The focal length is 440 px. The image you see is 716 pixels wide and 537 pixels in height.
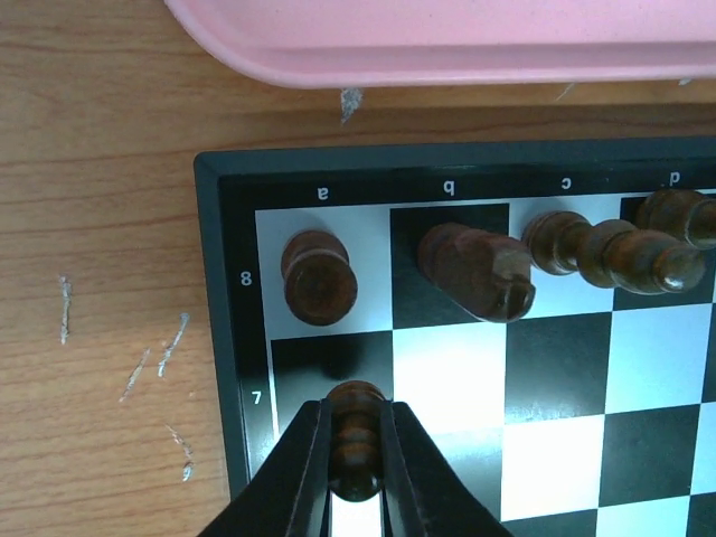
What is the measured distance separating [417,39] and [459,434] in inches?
4.27

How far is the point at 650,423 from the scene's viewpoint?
5.11 inches

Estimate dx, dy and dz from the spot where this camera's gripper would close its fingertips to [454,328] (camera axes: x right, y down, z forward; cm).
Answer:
(2.6, -1.9, 2.1)

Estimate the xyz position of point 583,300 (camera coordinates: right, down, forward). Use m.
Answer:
(0.063, 0.008, 0.120)

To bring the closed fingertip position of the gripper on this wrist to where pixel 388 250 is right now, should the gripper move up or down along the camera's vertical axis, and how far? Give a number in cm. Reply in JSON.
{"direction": "up", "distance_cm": 4.0}

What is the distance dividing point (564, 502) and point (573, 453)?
0.016 metres

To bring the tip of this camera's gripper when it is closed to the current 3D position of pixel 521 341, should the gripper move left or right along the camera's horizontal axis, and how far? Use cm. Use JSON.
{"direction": "right", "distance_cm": 4.5}

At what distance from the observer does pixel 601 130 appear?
0.129 metres

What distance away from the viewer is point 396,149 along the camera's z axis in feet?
0.348

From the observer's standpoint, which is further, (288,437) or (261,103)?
(261,103)

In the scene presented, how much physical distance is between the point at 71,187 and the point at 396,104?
89mm

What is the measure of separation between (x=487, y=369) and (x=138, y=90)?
11.8 cm

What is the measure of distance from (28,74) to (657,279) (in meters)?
0.147

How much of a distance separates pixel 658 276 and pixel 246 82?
0.339 feet

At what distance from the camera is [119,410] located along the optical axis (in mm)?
126

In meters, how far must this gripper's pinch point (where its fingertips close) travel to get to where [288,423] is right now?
0.028

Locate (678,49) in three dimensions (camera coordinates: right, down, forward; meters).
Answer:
(0.092, -0.063, 0.123)

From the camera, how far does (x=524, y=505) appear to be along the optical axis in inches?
5.10

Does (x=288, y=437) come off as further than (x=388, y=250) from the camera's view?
No

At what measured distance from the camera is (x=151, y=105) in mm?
112

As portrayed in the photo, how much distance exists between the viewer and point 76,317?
0.119m

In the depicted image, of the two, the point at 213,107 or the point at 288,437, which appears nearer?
the point at 288,437

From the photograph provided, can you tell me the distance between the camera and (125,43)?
10.9 cm

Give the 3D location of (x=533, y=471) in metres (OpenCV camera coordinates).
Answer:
(0.053, 0.059, 0.128)

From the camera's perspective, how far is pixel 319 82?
10.3 centimetres
